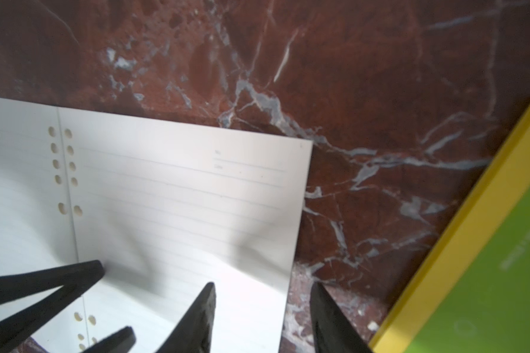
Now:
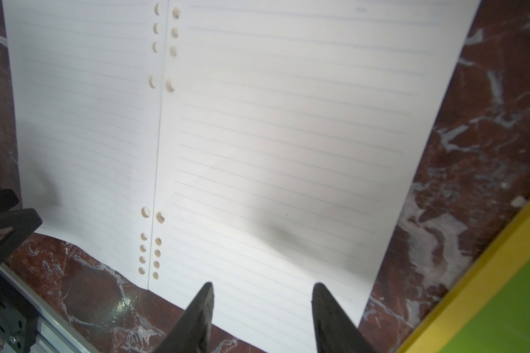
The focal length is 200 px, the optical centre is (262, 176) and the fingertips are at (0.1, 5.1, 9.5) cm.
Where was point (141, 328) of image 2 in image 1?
out of view
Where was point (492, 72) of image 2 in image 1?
[334, 222]
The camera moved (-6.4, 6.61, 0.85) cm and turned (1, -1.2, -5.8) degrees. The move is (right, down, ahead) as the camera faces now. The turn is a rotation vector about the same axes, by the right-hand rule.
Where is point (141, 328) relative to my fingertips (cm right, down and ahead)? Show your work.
Same point in image 1: out of view, so can't triangulate
Depth ≈ 18.0 cm
Right of the camera ≈ -11.0 cm
Down from the camera ≈ 12.8 cm
From the fingertips = (right, down, depth) − fingertips = (-11.0, 12.8, 18.0) − (0.1, 5.1, 9.5) = (-11.1, 7.7, 8.5) cm
Would the fingertips close on that exact spot? no
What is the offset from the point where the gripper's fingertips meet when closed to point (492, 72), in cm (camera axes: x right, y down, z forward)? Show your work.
Same point in image 1: (334, 222)
Lens distortion: small
Corrected for the turn = (334, 222) rotated by (-1, 1.2, 5.8) degrees = (334, 233)
Disparity in y = 233 − 72 = 161 px
Pixels from centre = 233 − 176 = 57 px
Depth = (focal length × move down − pixels from centre × move ahead) / disparity = (200 × 6.61 − 57 × 0.85) / 161 = (1322 − 48.45) / 161 = 1273.55 / 161 = 7.9 cm
Right of the camera ≈ 9.1 cm
Down from the camera ≈ -3.8 cm
From the fingertips = (right, down, depth) − fingertips = (9.1, -3.8, 7.9) − (0.1, 5.1, 9.5) = (9.0, -8.9, -1.6) cm
Would the fingertips close on that exact spot? no
